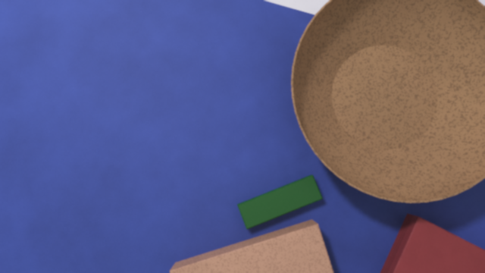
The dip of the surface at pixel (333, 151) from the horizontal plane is 42°.
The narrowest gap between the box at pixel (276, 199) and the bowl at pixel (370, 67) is 2.4 centimetres.
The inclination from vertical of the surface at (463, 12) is 32°.
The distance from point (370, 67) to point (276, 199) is 13.5 centimetres.
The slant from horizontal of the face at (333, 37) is 40°.
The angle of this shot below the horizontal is 84°.
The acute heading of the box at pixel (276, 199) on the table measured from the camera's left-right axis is 22°.
